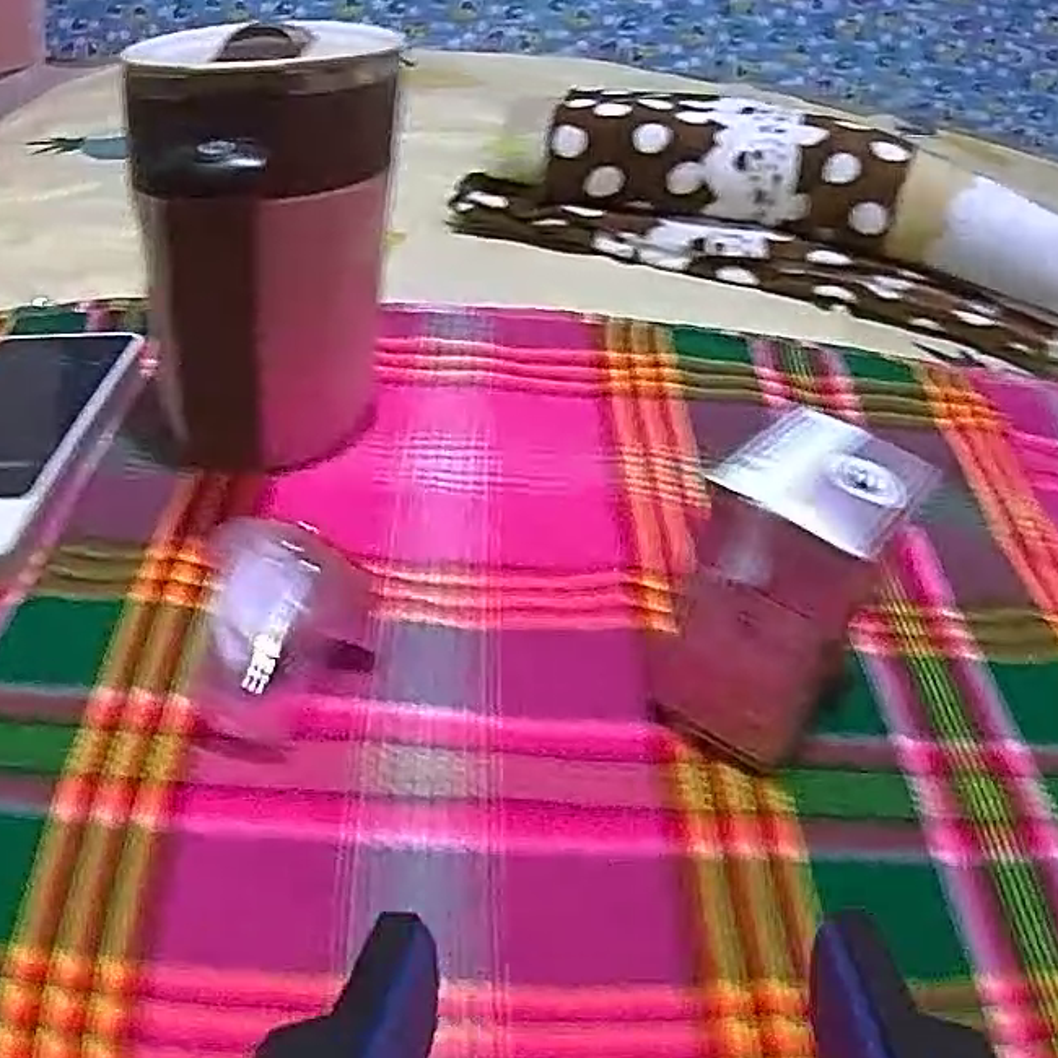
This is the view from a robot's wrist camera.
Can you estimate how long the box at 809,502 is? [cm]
8.2
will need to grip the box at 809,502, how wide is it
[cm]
3.7
